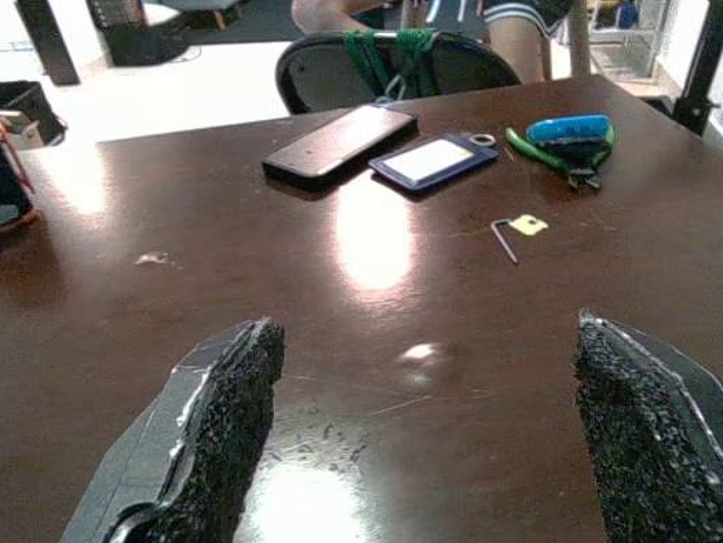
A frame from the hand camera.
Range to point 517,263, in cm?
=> It's roughly 39.6 cm from the lens.
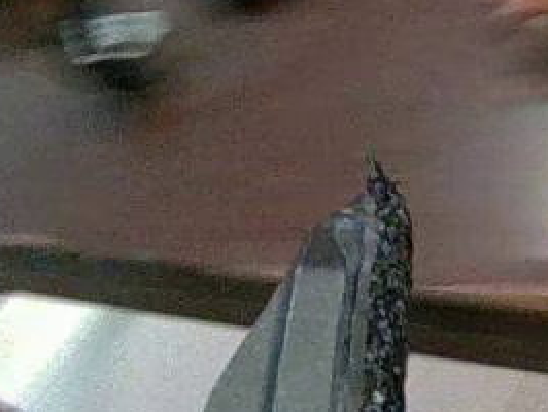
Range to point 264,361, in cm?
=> It's roughly 8.0 cm from the lens.
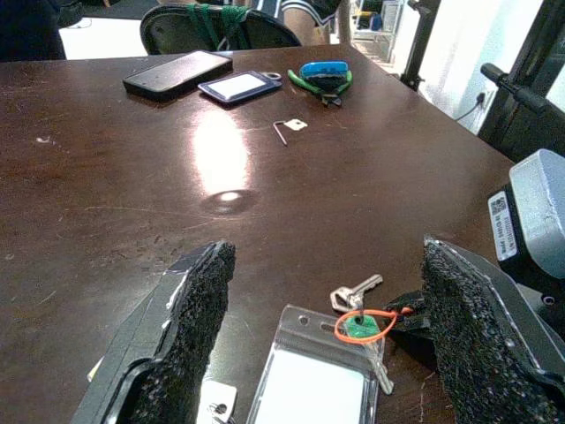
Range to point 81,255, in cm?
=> It's roughly 27.6 cm from the lens.
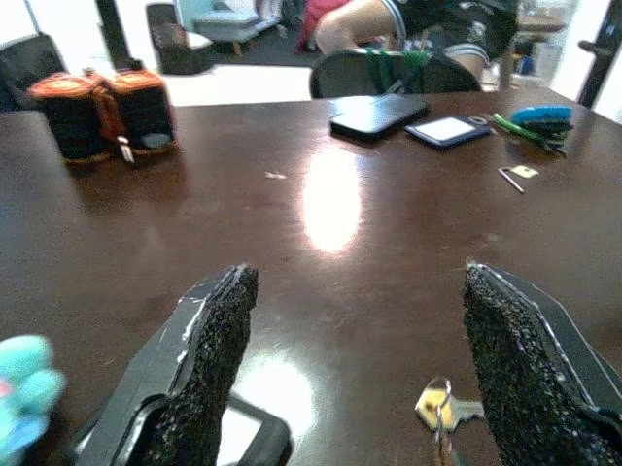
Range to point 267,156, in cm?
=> It's roughly 50.2 cm from the lens.
